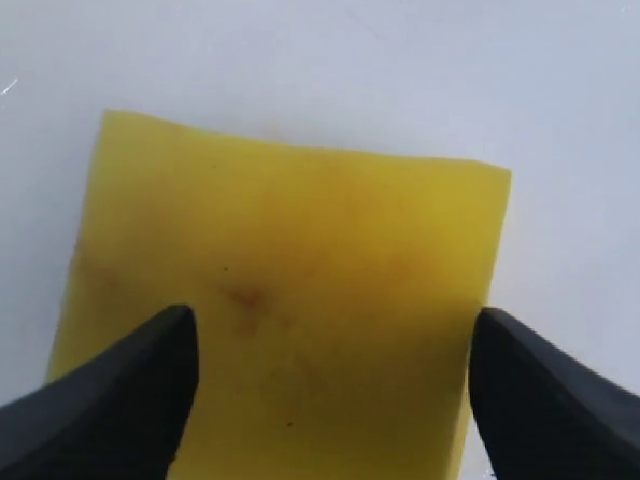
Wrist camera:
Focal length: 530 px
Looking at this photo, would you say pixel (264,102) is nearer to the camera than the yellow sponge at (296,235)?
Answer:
no
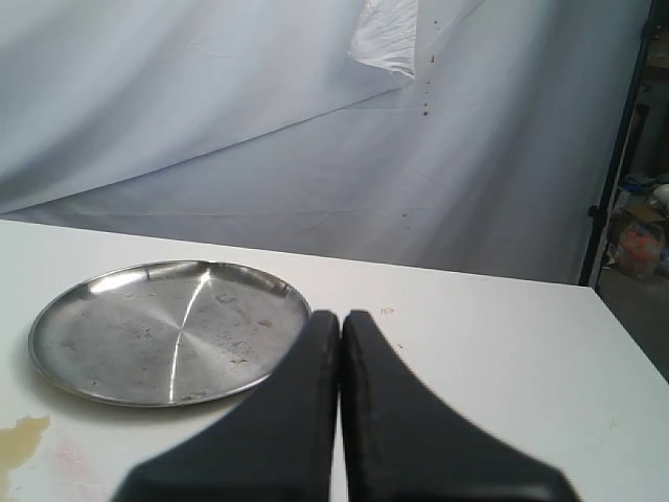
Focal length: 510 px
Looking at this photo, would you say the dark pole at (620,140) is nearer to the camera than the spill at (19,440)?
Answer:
no
